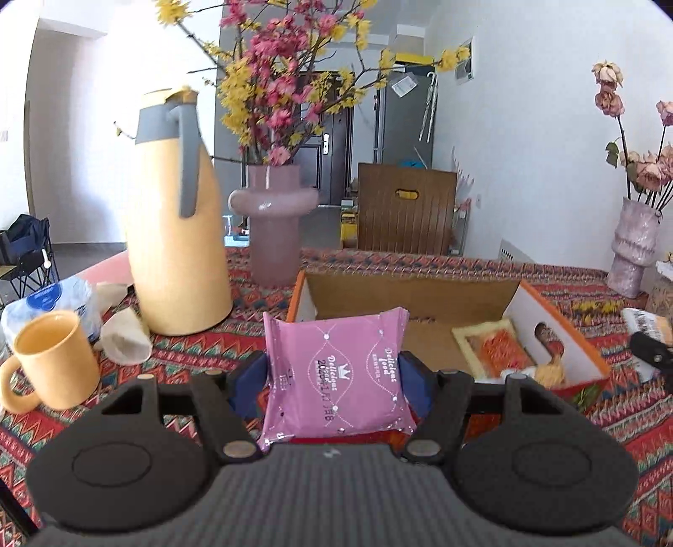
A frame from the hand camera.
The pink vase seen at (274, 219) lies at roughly 48 cm from the camera.
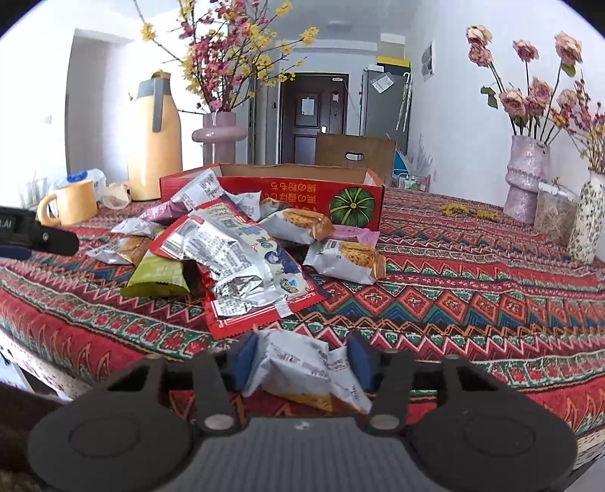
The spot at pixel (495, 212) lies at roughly 65 cm from the camera.
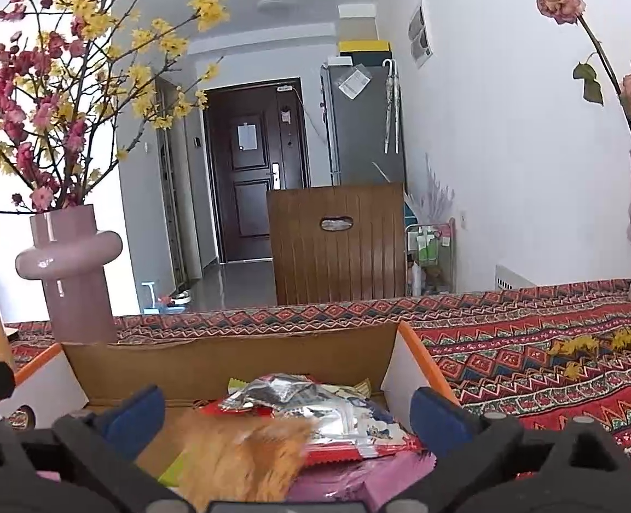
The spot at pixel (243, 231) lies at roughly 473 cm from the camera.
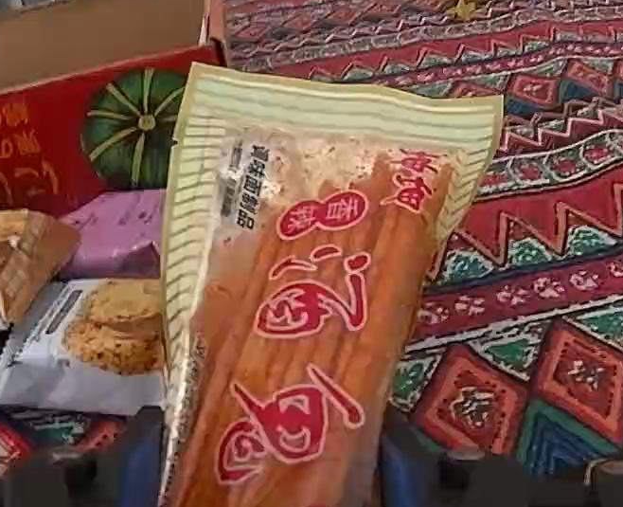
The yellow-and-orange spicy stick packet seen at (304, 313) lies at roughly 14 cm from the camera.
